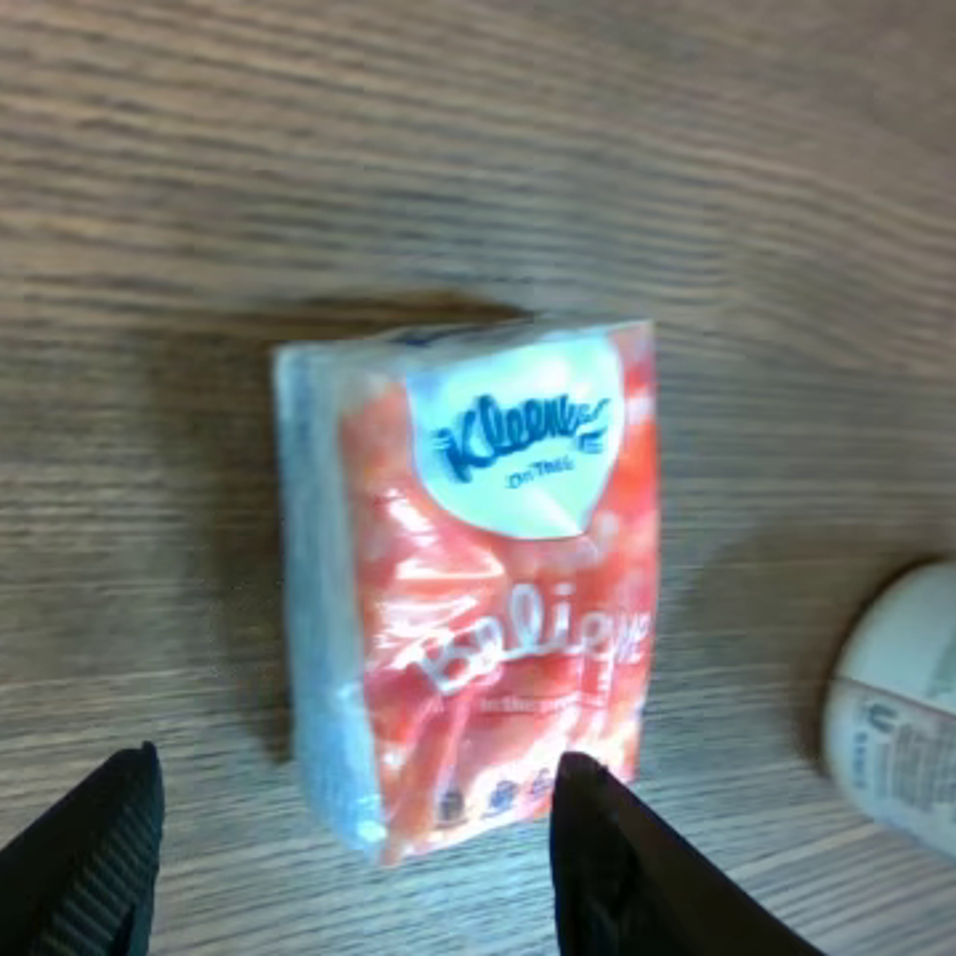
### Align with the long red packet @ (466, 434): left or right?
Right.

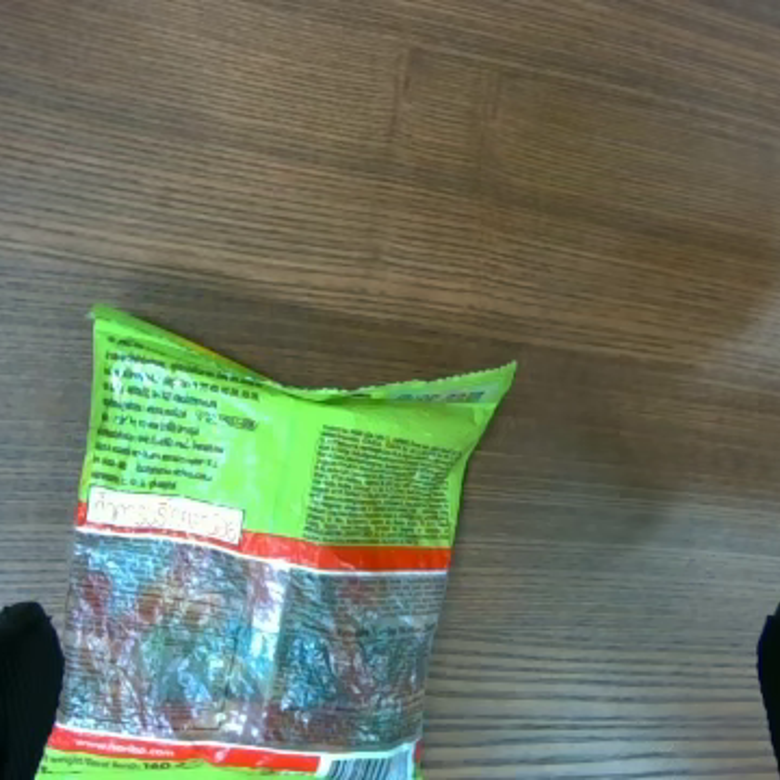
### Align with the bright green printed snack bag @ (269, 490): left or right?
Left.

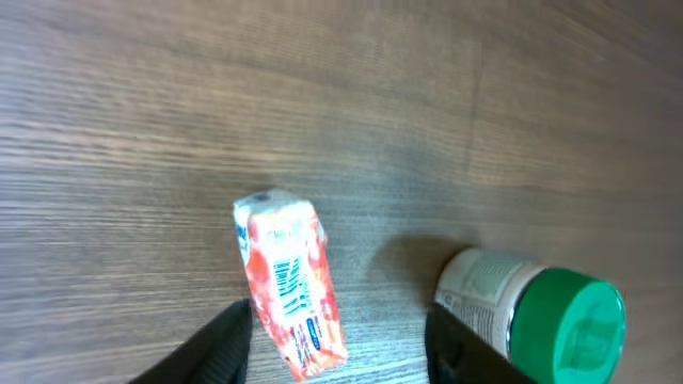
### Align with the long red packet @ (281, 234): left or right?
Left.

